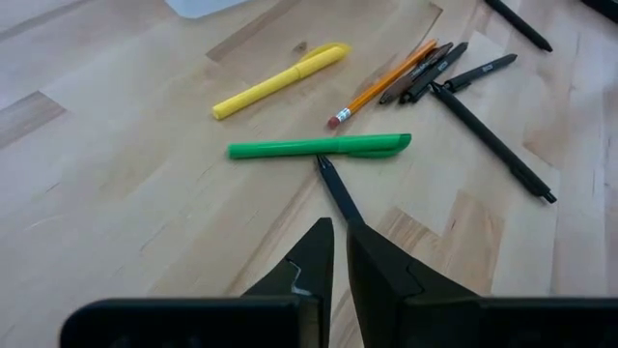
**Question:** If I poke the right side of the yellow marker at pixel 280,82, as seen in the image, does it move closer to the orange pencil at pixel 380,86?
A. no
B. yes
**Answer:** A. no

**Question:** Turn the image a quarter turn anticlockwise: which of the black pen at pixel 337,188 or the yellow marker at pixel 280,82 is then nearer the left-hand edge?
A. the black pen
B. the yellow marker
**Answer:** B. the yellow marker

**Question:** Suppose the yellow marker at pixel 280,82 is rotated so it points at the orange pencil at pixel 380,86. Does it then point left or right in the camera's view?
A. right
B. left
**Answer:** A. right

